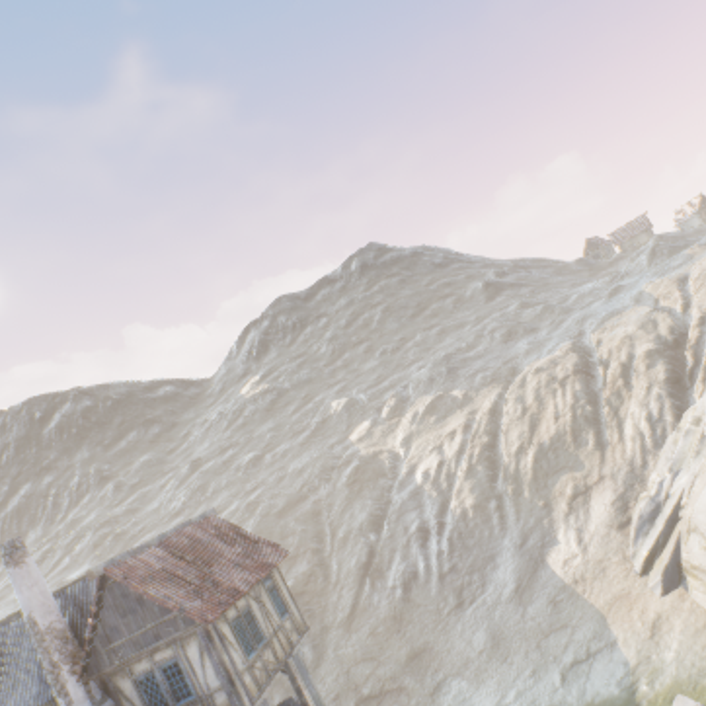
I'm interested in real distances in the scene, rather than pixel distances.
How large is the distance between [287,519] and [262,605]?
126 feet

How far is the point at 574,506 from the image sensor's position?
40.4m

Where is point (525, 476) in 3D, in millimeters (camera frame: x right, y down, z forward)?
(13258, 9453, 45898)

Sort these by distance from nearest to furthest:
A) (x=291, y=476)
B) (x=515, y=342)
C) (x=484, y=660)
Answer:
(x=484, y=660) < (x=291, y=476) < (x=515, y=342)

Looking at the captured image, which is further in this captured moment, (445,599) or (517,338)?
(517,338)

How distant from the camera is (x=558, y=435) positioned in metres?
47.2

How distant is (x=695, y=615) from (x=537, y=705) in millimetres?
8535

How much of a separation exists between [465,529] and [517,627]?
1050cm

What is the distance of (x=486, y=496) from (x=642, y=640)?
19.5 meters

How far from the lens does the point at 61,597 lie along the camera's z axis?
23480 millimetres

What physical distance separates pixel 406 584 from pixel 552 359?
2598 cm

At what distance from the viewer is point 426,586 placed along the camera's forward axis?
1674 inches

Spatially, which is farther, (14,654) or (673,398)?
(673,398)

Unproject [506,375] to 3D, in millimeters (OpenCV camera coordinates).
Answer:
(16607, 2505, 65101)

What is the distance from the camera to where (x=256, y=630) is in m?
21.8

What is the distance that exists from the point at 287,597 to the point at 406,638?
701 inches

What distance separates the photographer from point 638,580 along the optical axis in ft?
103

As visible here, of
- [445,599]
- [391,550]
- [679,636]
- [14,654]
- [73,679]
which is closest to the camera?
[73,679]

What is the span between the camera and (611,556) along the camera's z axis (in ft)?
113

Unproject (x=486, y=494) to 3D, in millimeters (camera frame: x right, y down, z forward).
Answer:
(10523, 11000, 47080)

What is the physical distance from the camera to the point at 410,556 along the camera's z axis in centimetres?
4561

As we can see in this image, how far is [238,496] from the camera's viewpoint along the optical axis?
7313cm

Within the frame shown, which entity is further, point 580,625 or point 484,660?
point 484,660
